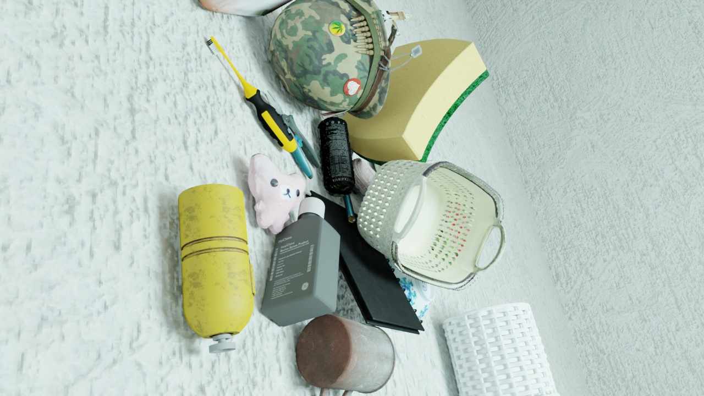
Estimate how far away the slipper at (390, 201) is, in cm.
95.9
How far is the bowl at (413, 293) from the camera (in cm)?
90.8
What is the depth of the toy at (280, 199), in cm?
67.0
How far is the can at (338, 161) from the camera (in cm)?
86.0
